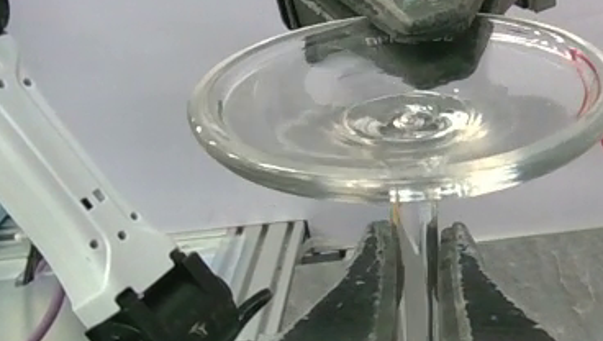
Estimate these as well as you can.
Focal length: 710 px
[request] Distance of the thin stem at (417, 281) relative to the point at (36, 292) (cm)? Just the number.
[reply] 76.7
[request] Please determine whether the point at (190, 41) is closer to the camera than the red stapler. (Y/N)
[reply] No red stapler in this image.
